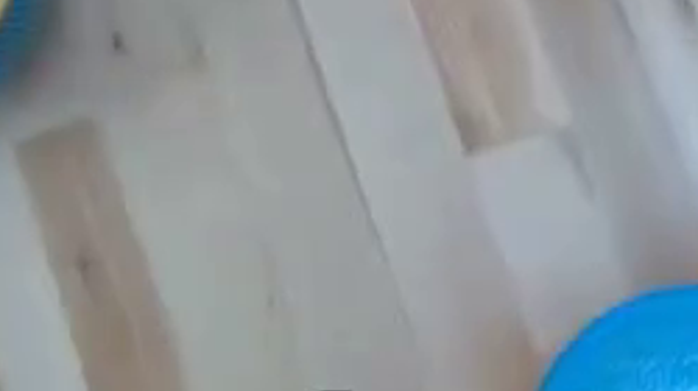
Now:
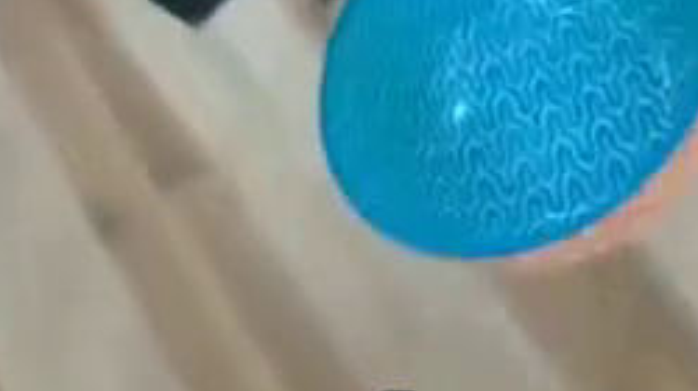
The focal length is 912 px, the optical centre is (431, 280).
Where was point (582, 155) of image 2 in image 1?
out of view
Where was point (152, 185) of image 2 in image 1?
out of view
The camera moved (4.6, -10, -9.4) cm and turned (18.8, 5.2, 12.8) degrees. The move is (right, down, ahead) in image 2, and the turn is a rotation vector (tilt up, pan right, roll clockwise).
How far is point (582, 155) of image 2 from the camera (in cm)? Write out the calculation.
Match in image 1: out of view, so can't triangulate
Estimated depth ≈ 26.2 cm
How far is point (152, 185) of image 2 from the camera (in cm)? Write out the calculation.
Match in image 1: out of view, so can't triangulate
Estimated depth ≈ 54.9 cm
